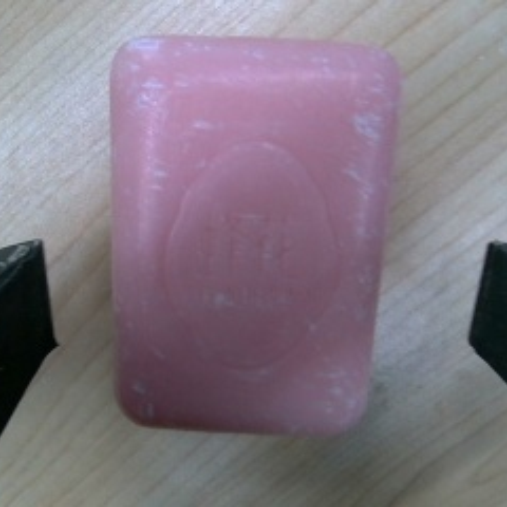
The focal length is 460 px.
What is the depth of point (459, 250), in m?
0.11
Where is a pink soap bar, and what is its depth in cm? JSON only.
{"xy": [254, 119], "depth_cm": 7.8}
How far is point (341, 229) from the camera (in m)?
0.08
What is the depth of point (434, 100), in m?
0.10
